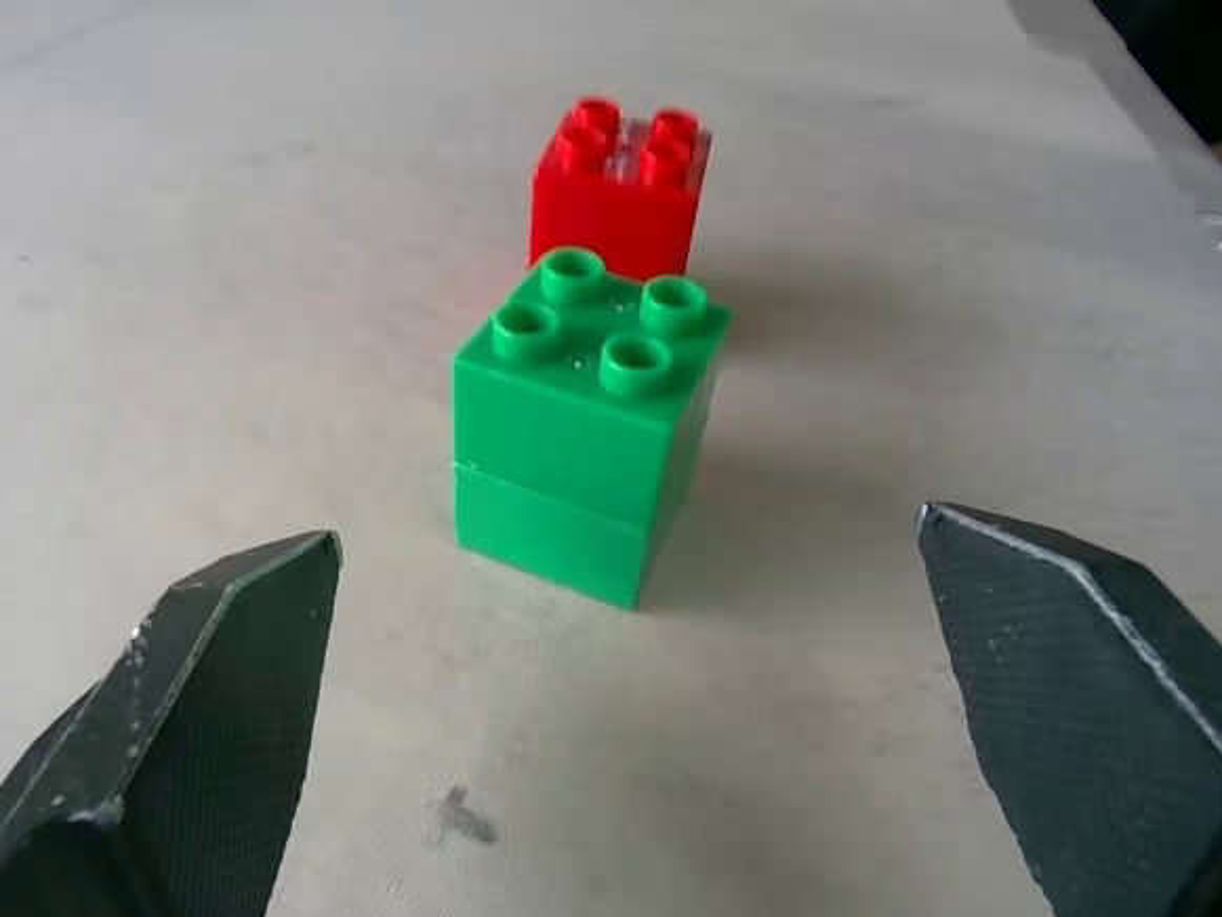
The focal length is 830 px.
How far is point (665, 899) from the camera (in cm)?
10.6
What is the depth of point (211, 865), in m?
0.07
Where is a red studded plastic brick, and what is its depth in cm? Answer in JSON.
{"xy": [619, 179], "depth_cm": 16.4}
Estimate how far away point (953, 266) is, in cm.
21.6
